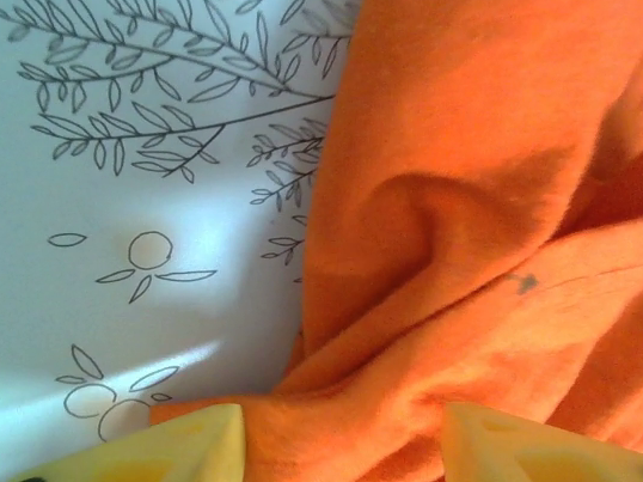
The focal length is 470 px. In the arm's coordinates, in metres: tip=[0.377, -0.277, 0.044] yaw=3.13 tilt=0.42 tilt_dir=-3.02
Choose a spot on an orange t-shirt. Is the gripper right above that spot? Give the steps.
Orange t-shirt: pixel (487, 145)
Spot straight below the gripper: (335, 410)
Gap right in the image: about 0.034 m
Gap up in the image: about 0.052 m
Image right, in the arm's axes = (cos(yaw), sin(yaw)) = (cos(3.13), sin(3.13)) = (-1.000, 0.012)
Image up, in the arm's axes = (-sin(yaw), cos(yaw)) = (-0.012, -1.000)
Move = gap right * image right + gap up * image up = 0.034 * (-1.000, 0.012) + 0.052 * (-0.012, -1.000) = (-0.035, -0.052) m
New position = tip + move = (0.377, -0.277) + (-0.035, -0.052) = (0.342, -0.329) m
Length of the move = sqrt((-0.035)^2 + (-0.052)^2) = 0.063 m
Lined up (within 0.02 m)? 0.063 >= 0.02, so no
